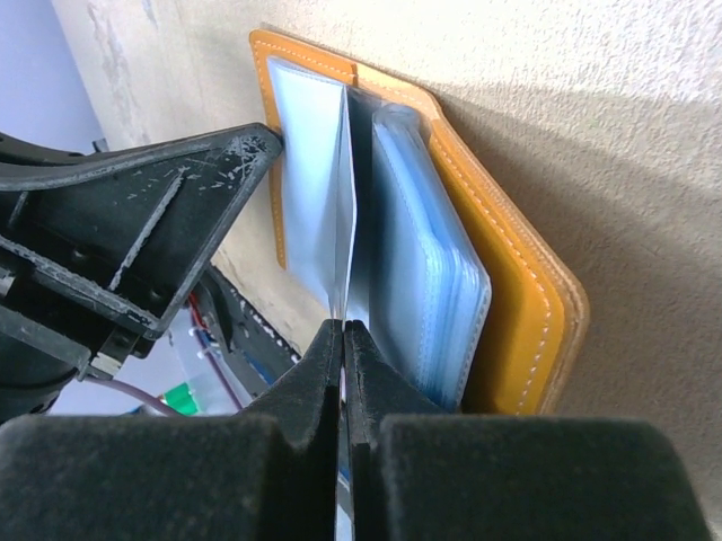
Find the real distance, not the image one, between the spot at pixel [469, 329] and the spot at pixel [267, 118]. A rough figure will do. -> 13 centimetres
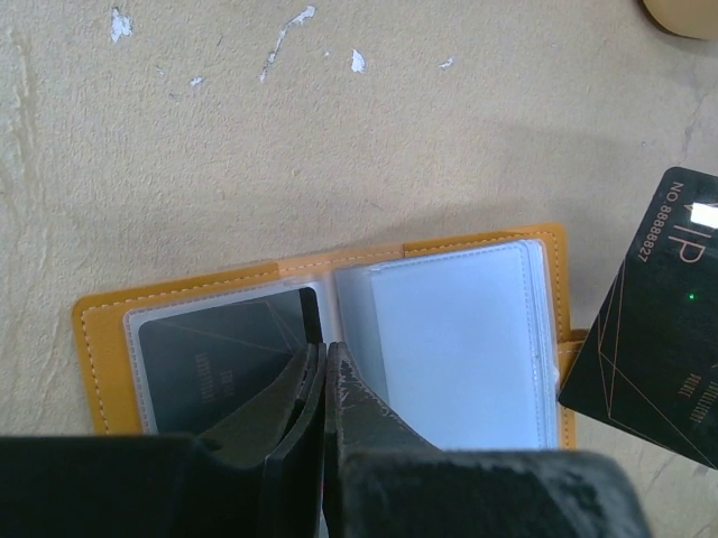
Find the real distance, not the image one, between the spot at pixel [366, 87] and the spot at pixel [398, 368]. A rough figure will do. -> 9 centimetres
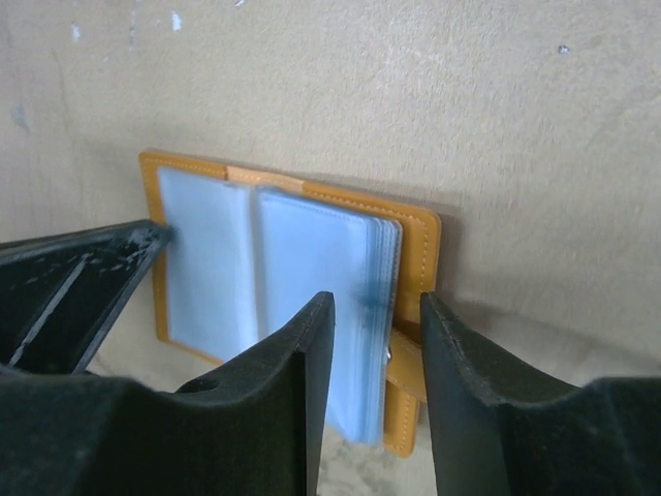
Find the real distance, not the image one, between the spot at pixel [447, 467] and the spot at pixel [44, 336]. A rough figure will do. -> 18 centimetres
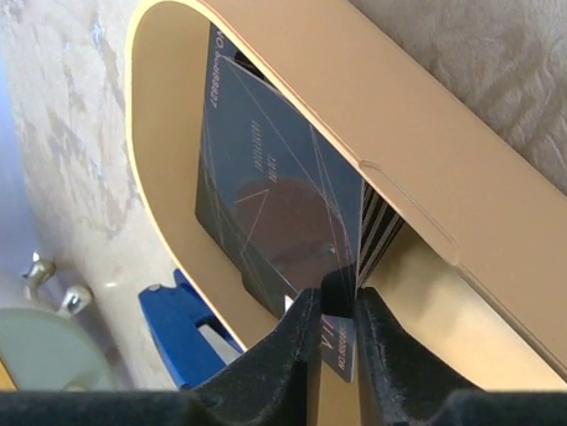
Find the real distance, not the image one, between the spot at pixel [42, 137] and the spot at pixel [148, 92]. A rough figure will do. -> 31 centimetres
